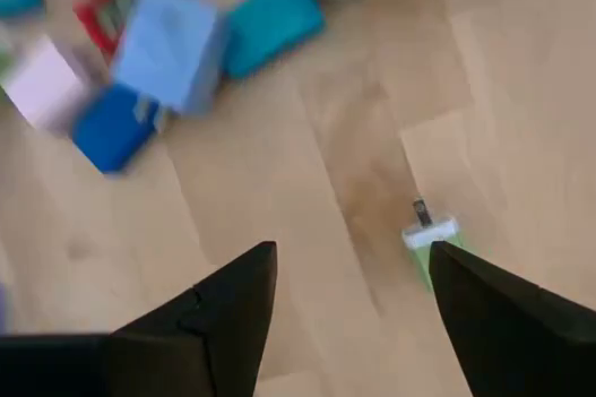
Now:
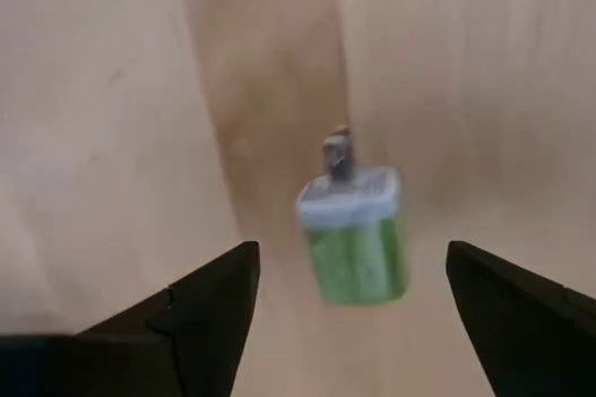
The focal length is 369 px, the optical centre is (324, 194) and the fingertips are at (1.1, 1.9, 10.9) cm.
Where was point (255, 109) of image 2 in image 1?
[364, 196]
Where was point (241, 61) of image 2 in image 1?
[353, 171]
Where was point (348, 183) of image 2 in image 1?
[430, 223]
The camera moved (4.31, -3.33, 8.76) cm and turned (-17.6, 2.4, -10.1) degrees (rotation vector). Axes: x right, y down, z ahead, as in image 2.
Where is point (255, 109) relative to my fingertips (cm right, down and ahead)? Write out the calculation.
In image 1: (364, 196)
Lens distortion: small
Without the rotation = (364, 196) rotated by (17.6, -2.4, 10.1) degrees = (359, 86)
Shift in x = 359 - 255 = 104 px
Pixels from centre = 359 - 324 = 35 px
Depth = (focal length × move right - pixels from centre × move ahead) / shift = (369 × 4.31 - 35 × 8.76) / 104 = (1590.39 - 306.6) / 104 = 1283.79 / 104 = 12.3 cm
Right of the camera = (x - centre x) × depth / focal length = (255 - 324) × 12.3 / 369 = -2.3 cm
Down from the camera = (y - centre y) × depth / focal length = (109 - 194) × 12.3 / 369 = -2.8 cm
Offset = (right, down, depth) - fingertips = (-2.3, -2.8, 12.3) - (1.1, 1.9, 10.9) = (-3.4, -4.7, 1.4) cm
If I closed now, would that point be between the fingertips? no
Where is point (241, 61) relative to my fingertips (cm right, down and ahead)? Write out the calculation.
In image 1: (353, 171)
Lens distortion: small
Without the rotation = (353, 171) rotated by (17.6, -2.4, 10.1) degrees = (353, 57)
Shift in x = 353 - 241 = 112 px
Pixels from centre = 353 - 324 = 29 px
Depth = (focal length × move right - pixels from centre × move ahead) / shift = (369 × 4.31 - 29 × 8.76) / 112 = (1590.39 - 254.04) / 112 = 1336.35 / 112 = 11.9 cm
Right of the camera = (x - centre x) × depth / focal length = (241 - 324) × 11.9 / 369 = -2.7 cm
Down from the camera = (y - centre y) × depth / focal length = (61 - 194) × 11.9 / 369 = -4.3 cm
Offset = (right, down, depth) - fingertips = (-2.7, -4.3, 11.9) - (1.1, 1.9, 10.9) = (-3.8, -6.2, 1.0) cm
If I closed now, would that point be between the fingertips? no
